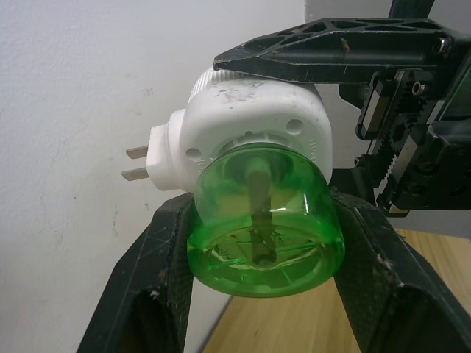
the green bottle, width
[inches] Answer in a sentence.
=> That'd be about 1.5 in.
